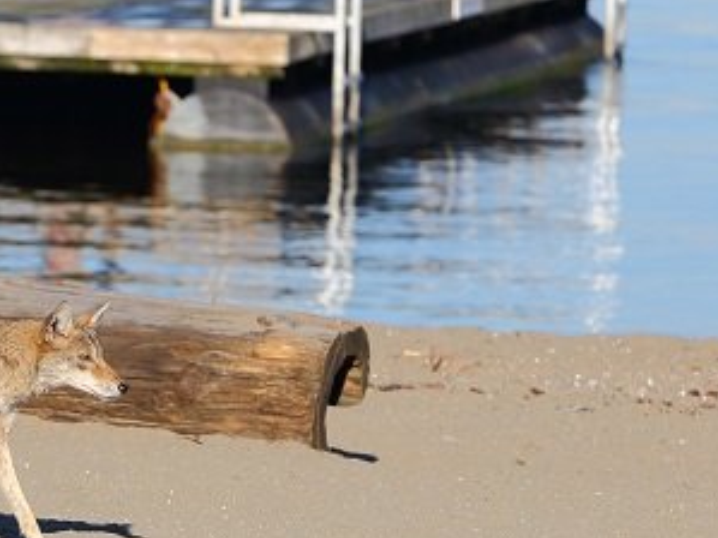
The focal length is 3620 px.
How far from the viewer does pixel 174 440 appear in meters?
14.5

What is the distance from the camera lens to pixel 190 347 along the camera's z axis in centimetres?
1440

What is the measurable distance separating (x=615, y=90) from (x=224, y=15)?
953 cm

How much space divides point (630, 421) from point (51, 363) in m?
4.84

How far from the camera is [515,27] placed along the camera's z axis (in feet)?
129

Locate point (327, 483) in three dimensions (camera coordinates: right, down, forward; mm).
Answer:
(-120, 828, 13960)

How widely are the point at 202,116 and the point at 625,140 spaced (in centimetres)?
596

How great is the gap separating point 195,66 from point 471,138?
463 cm

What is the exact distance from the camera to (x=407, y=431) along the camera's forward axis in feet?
51.5

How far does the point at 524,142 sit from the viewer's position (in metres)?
33.8

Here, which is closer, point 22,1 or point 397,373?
point 397,373

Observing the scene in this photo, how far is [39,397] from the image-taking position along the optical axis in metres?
15.0

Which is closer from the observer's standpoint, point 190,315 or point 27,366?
point 27,366

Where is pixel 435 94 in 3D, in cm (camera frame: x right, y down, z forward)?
(74, -168, 3512)

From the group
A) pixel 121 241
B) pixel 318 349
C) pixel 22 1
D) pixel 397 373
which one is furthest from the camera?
pixel 22 1

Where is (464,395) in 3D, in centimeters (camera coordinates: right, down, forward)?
(50, 59, 1703)

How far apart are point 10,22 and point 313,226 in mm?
4059

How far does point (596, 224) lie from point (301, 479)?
1511 centimetres

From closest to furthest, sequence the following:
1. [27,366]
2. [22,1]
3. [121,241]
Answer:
[27,366] → [121,241] → [22,1]

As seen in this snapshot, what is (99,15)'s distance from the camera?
3148cm

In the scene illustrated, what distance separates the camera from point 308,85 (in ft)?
103

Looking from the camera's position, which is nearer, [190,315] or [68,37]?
[190,315]

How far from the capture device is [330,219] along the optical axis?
27665 millimetres
